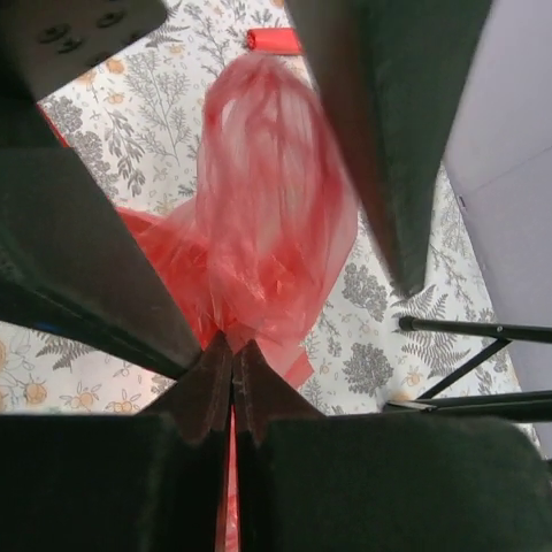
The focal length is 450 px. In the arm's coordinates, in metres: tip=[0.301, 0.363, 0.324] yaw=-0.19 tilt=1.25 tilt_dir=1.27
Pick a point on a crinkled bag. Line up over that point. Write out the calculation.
Crinkled bag: pixel (250, 255)
Where the gripper would land: (234, 339)
Error right in the picture ≈ -0.007 m (measured parallel to the ground, though from here the point appears right of the landing spot)
Error up in the picture ≈ 0.014 m
Picture right, in the arm's axes = (cos(yaw), sin(yaw)) = (cos(-0.19), sin(-0.19)) = (0.982, -0.189)
Picture up, in the arm's axes = (-sin(yaw), cos(yaw)) = (0.189, 0.982)
Move = error right · picture right + error up · picture up = -0.007 · (0.982, -0.189) + 0.014 · (0.189, 0.982) = (-0.004, 0.015) m
Target = tip + move = (0.301, 0.363) + (-0.004, 0.015) = (0.297, 0.378) m
Length of the move = √((-0.004)² + 0.015²) = 0.016 m
Already lined up (within 0.02 m)? 0.016 < 0.02, so yes
